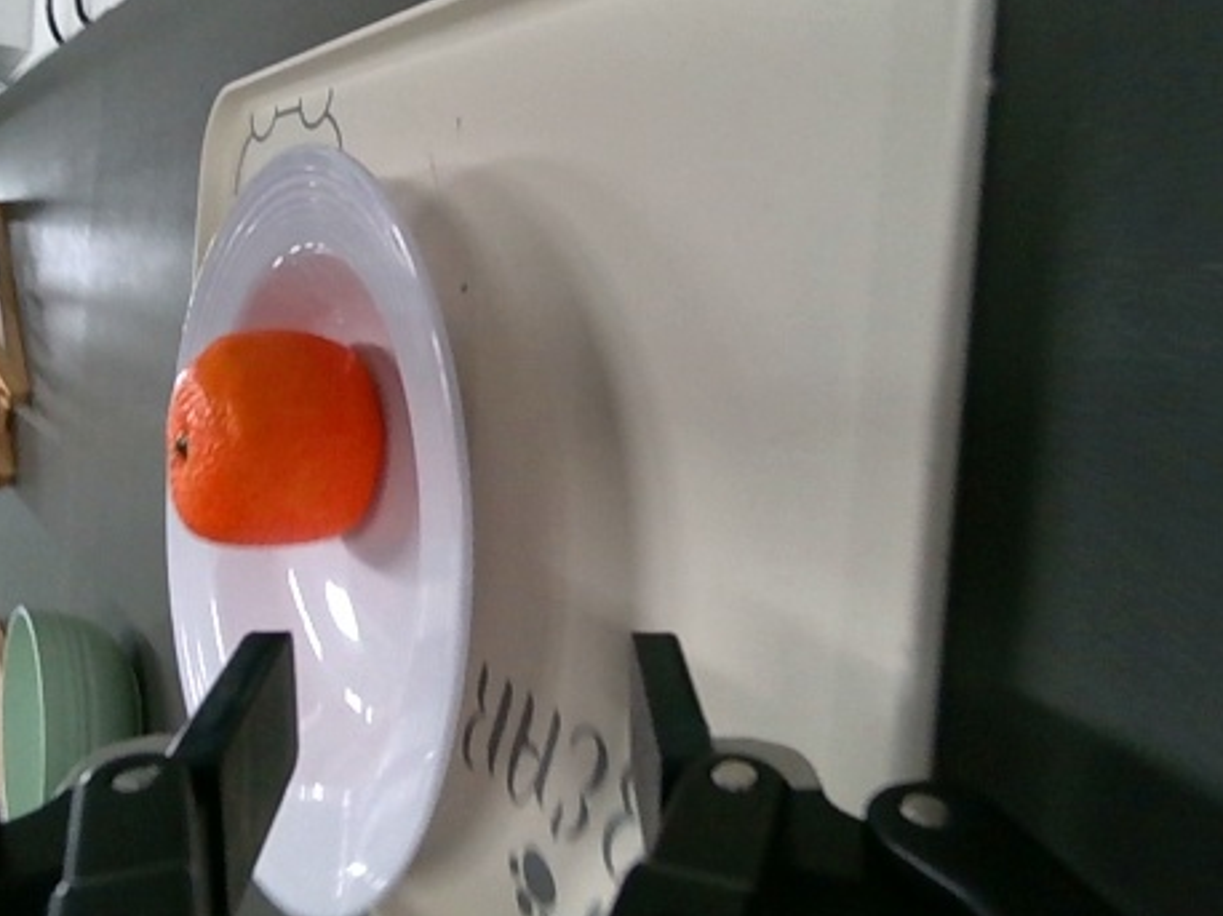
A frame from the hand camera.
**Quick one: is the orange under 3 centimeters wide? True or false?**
false

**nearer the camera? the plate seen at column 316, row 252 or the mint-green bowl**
the plate

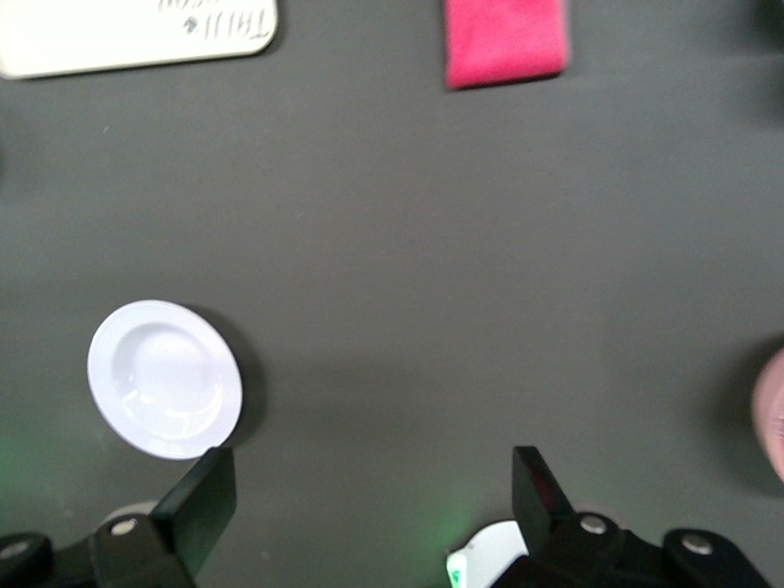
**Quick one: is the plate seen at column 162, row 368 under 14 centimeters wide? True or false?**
false

